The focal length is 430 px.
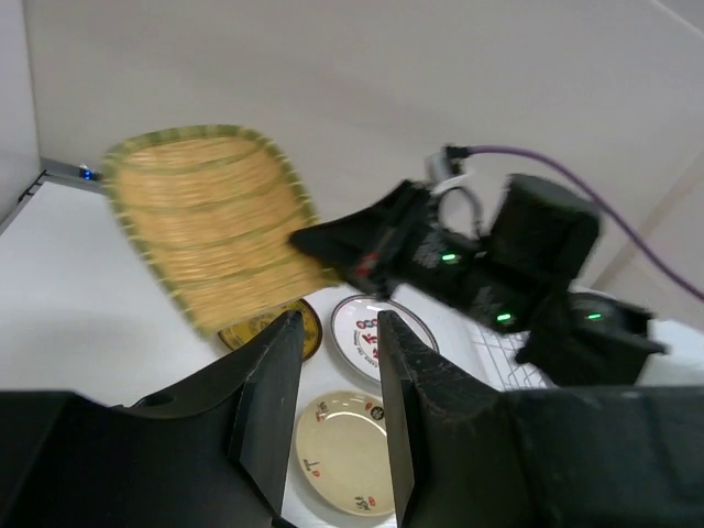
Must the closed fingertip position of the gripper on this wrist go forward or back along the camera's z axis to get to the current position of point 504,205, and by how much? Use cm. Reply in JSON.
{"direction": "forward", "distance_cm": 15.3}

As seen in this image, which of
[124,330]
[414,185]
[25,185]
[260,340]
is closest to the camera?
[260,340]

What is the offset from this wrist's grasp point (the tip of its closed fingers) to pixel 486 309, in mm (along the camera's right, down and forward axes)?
(104, 13, 170)

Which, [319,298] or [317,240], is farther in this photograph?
[319,298]

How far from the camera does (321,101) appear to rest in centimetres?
66.9

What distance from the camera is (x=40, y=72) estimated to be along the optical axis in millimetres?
588

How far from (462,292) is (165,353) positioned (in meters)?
0.34

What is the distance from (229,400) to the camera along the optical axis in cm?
7.2

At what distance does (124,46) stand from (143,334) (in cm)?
39.8

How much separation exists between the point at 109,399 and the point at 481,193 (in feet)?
2.25

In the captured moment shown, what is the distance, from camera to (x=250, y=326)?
0.56m

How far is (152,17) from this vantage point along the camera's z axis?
0.57 m

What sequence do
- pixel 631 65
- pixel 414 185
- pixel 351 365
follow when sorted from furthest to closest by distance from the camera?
pixel 631 65
pixel 351 365
pixel 414 185

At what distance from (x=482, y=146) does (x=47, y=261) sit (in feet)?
2.22

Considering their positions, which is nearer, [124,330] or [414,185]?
[414,185]

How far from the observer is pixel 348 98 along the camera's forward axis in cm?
67.2

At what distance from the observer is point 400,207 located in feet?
1.13

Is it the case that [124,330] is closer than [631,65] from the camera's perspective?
Yes

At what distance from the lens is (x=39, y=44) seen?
0.57 metres

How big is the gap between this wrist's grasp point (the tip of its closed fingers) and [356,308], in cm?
53.2

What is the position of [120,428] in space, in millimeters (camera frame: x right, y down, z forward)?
(-24, 16, 43)

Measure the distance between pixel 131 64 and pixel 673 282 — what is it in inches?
41.73

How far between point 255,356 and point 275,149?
35.3 cm

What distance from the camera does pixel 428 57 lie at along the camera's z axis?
2.129 feet

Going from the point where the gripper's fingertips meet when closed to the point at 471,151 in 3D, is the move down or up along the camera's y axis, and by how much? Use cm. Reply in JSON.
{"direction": "up", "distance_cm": 12.3}

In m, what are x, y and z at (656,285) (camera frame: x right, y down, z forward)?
(0.645, 0.032, 0.913)

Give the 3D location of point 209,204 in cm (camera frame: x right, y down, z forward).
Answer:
(-12.8, -5.9, 37.8)
